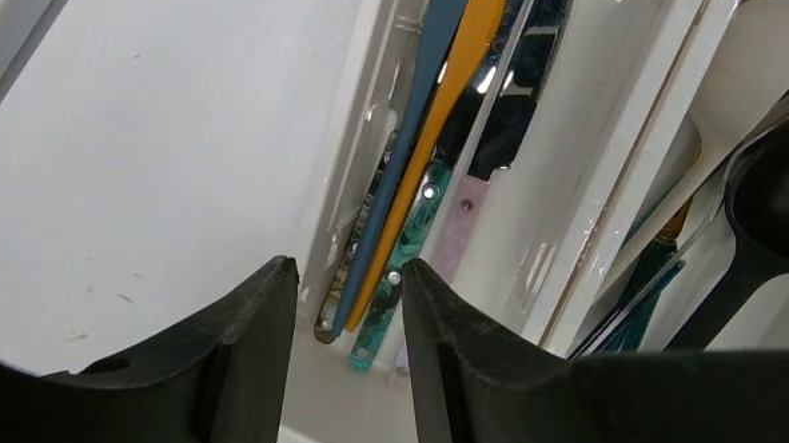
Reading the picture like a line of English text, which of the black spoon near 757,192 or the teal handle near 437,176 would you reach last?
The black spoon.

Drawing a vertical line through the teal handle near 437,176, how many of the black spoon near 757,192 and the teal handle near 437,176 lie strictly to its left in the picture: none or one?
None.

